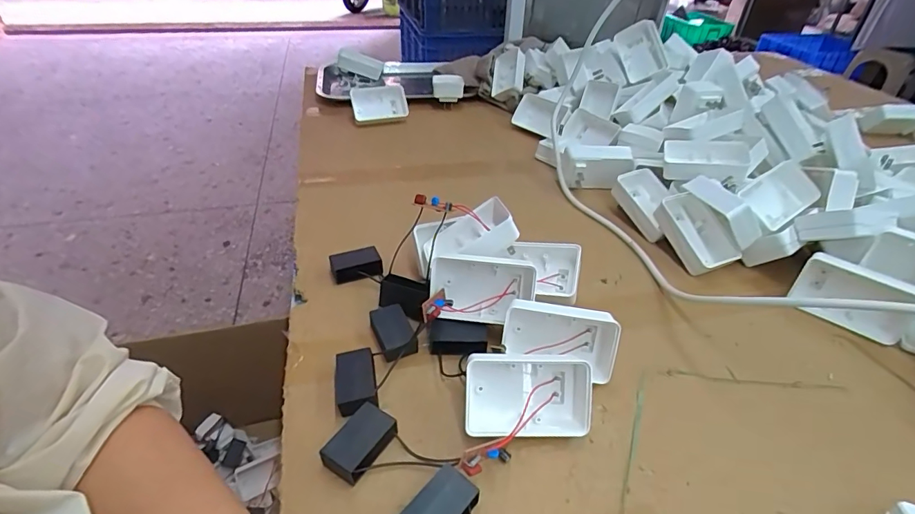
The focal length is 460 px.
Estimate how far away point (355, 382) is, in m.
0.35
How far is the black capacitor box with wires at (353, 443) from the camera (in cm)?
32.5
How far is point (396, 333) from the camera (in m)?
0.40
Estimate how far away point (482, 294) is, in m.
0.39
